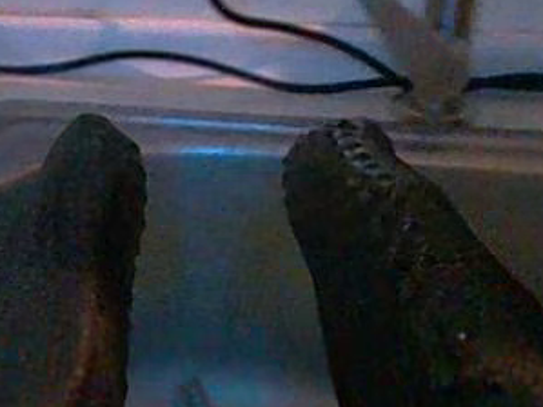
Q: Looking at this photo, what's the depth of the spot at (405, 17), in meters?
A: 0.367 meters
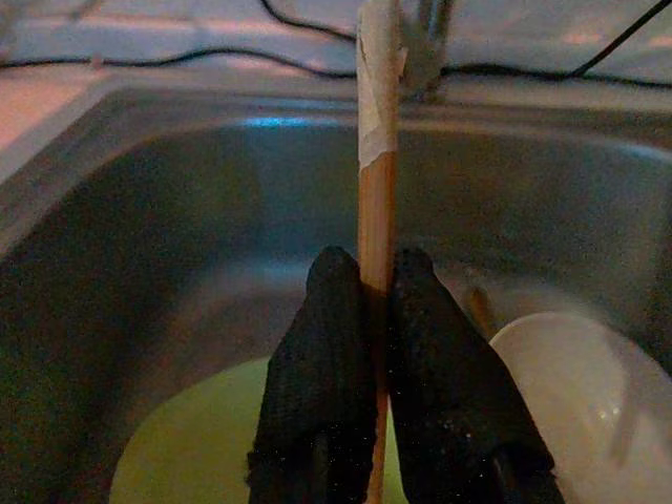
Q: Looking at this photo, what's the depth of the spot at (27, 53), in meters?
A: 0.393 meters
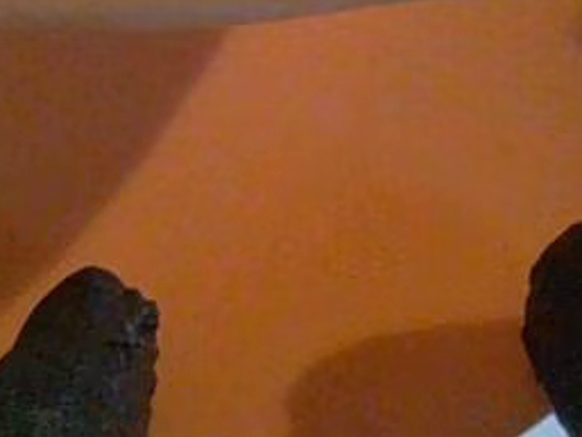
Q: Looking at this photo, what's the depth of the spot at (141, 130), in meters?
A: 0.134 meters
